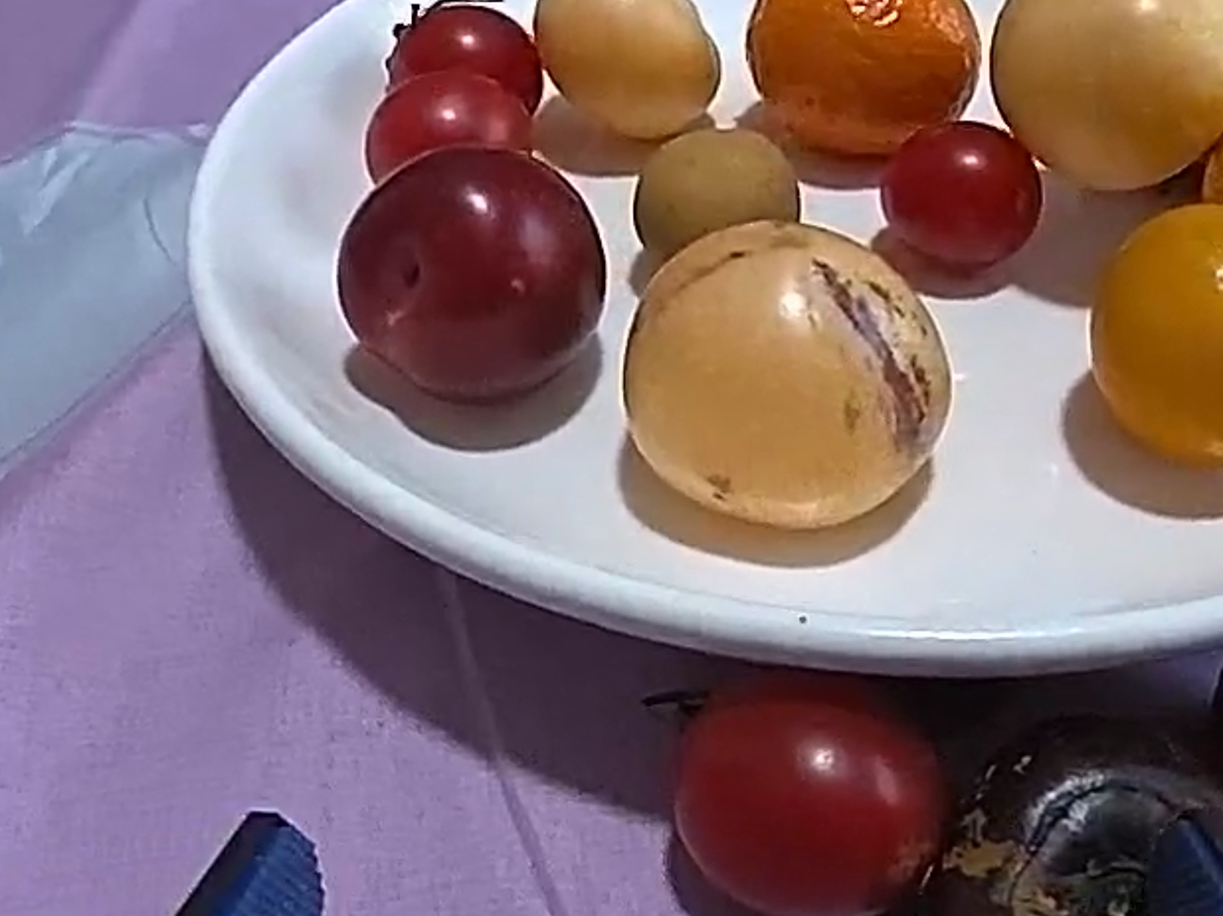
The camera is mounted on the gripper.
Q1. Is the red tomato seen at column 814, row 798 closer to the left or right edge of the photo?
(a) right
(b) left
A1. (a) right

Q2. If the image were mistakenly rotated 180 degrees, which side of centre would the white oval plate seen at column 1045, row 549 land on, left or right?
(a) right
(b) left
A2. (b) left

